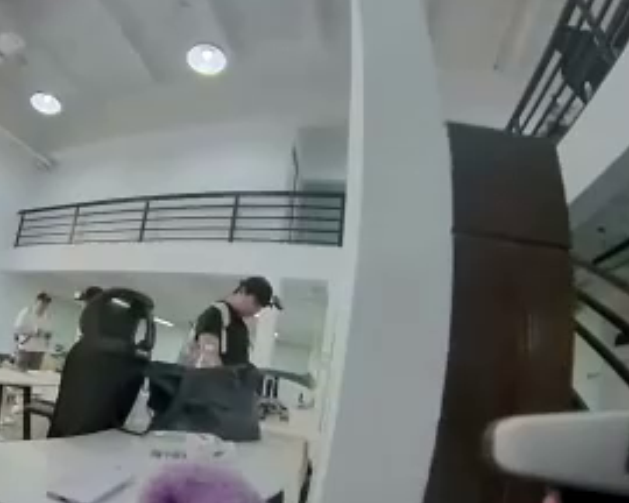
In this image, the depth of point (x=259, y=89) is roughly 205.9 inches.
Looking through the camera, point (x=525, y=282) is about 14.0 inches away.
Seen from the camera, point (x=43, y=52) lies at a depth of 158.2 inches.
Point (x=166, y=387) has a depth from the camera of 32.9 inches.
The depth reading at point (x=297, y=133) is 211.1 inches.
